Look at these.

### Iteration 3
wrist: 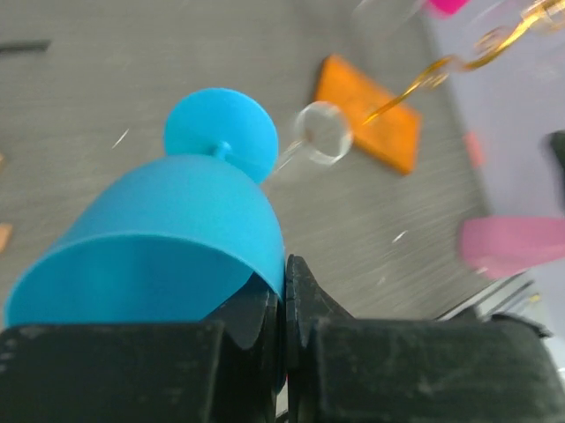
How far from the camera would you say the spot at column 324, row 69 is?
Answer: Roughly 599 millimeters.

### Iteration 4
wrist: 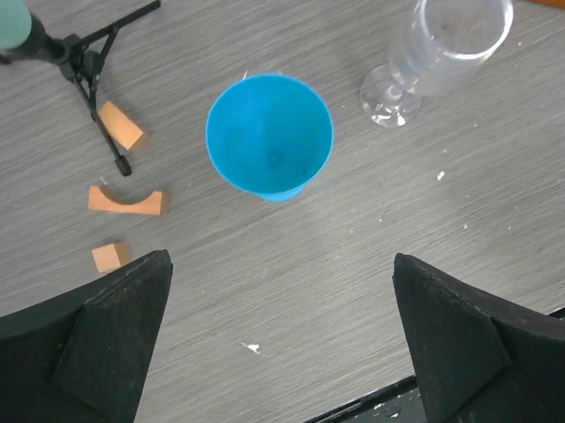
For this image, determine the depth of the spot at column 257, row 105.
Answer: 298 millimeters or so.
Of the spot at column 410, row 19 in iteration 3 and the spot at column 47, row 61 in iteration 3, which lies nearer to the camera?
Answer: The closer one is the spot at column 47, row 61 in iteration 3.

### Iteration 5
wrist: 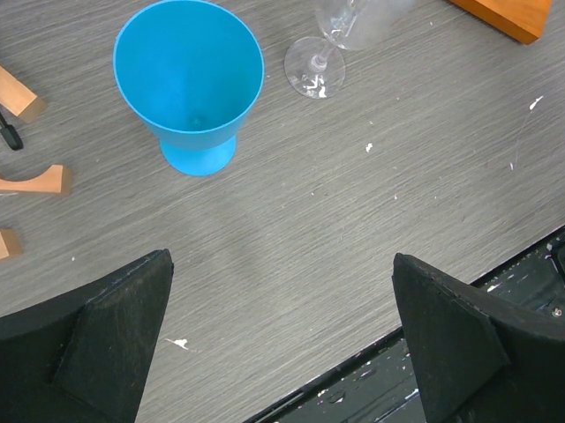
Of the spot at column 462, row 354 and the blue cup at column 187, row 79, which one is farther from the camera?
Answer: It's the blue cup at column 187, row 79.

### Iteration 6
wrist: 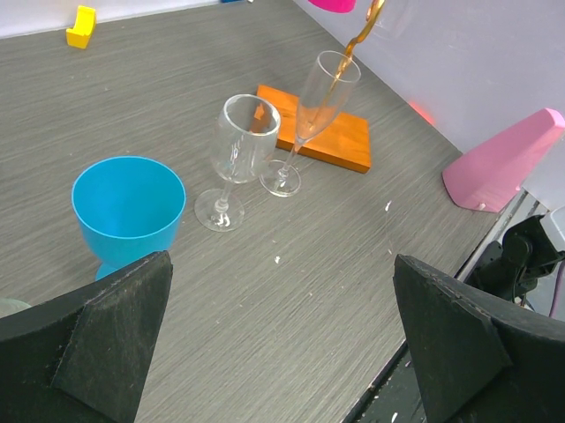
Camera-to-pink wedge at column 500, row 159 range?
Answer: The depth is 625 millimeters.
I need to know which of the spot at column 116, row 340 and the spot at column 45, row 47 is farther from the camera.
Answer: The spot at column 45, row 47 is further.
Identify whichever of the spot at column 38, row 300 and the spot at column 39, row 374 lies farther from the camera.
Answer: I think the spot at column 38, row 300.

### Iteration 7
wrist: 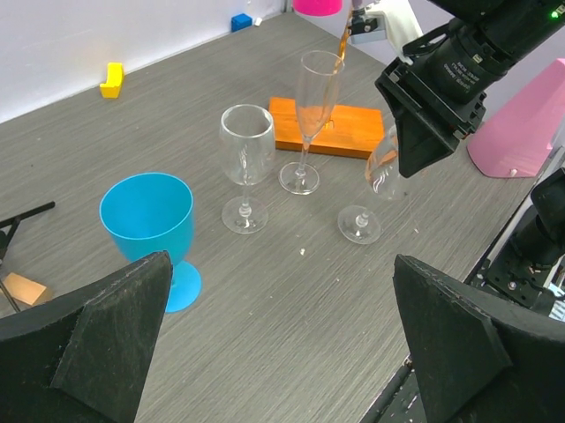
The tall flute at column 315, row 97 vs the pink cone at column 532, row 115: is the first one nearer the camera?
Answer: yep
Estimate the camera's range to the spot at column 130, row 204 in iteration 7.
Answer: About 394 millimeters.
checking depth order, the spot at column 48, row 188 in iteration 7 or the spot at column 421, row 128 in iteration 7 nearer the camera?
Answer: The spot at column 421, row 128 in iteration 7 is nearer.
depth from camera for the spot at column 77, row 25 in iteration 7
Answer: About 652 millimeters.
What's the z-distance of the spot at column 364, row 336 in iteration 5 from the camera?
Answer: About 402 millimeters from the camera.
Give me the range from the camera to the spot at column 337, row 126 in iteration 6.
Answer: It's about 671 millimeters away.
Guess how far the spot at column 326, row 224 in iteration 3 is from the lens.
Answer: Around 563 millimeters.
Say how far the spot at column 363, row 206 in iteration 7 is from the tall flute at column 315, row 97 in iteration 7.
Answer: Around 205 millimeters, point to point.
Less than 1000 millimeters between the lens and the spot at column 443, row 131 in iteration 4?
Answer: yep
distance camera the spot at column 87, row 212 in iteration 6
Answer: I'd estimate 318 millimeters.
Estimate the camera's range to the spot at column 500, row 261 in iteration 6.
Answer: Roughly 543 millimeters.
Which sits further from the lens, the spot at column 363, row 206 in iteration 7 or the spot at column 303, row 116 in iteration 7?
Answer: The spot at column 363, row 206 in iteration 7, by depth.
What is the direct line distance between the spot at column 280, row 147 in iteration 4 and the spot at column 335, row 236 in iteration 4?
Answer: ~118 millimeters
